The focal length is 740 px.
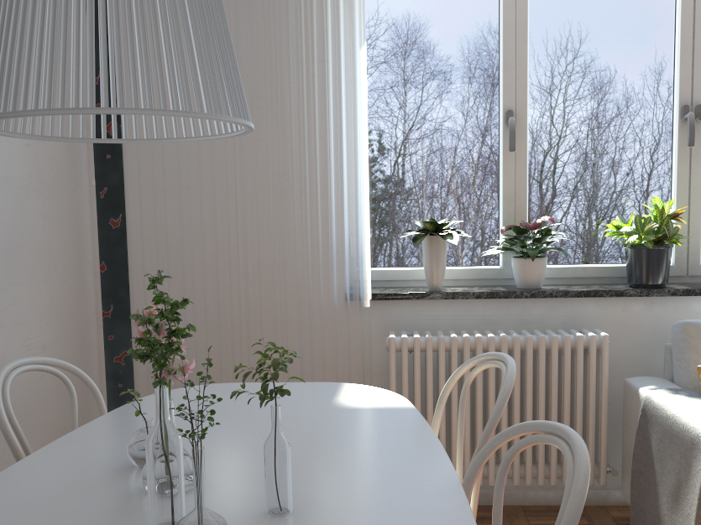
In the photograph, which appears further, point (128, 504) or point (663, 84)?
point (663, 84)

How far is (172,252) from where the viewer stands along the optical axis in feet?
10.3

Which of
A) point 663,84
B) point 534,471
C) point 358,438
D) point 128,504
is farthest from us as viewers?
point 663,84

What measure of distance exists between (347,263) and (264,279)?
0.36 m

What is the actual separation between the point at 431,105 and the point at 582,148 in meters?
0.70

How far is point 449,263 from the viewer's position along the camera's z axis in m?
3.41

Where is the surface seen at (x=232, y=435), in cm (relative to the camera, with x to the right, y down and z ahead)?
(-27, 40, 169)

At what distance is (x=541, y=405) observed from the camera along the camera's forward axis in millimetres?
2956

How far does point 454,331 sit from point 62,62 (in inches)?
104

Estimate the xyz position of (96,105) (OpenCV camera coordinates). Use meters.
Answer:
(-1.08, -0.67, 3.18)

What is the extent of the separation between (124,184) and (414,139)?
1282 millimetres

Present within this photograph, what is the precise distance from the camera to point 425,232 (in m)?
3.17

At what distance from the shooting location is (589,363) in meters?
2.94

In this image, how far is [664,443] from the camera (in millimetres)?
2469

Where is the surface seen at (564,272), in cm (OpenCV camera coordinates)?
(96, 5, 335)

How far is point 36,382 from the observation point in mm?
2673

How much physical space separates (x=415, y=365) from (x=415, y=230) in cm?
60

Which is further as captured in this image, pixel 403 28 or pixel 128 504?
pixel 403 28

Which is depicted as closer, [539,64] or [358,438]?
[358,438]

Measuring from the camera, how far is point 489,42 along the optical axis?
3338mm

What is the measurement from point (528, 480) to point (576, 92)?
5.56 ft

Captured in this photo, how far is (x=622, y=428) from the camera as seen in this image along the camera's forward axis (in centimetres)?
317

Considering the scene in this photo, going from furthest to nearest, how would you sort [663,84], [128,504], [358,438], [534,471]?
1. [663,84]
2. [534,471]
3. [358,438]
4. [128,504]
